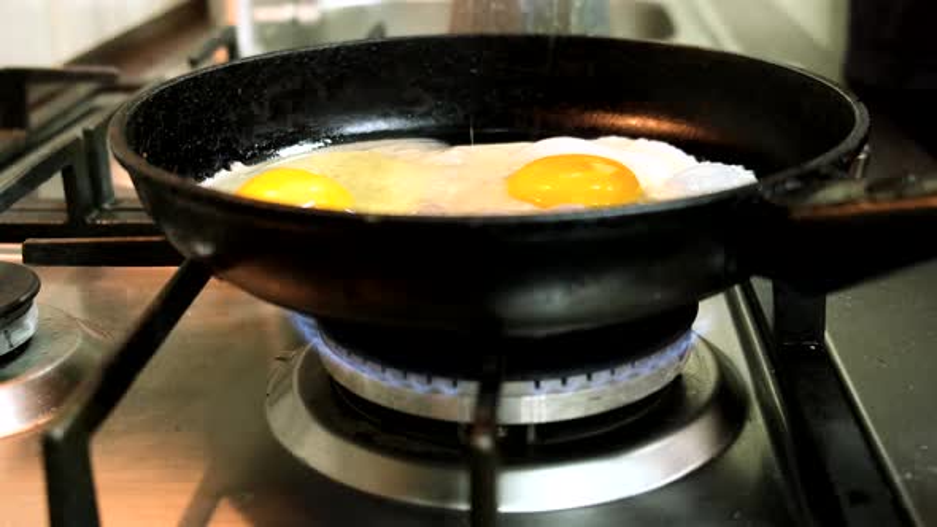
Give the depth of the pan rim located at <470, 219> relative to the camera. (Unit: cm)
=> around 40.1 cm
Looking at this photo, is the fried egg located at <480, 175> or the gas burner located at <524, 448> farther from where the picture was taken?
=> the fried egg
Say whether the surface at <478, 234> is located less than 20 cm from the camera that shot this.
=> no
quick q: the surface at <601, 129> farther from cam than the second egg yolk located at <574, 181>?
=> yes
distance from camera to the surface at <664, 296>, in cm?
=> around 42.8 cm
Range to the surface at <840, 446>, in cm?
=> around 47.5 cm
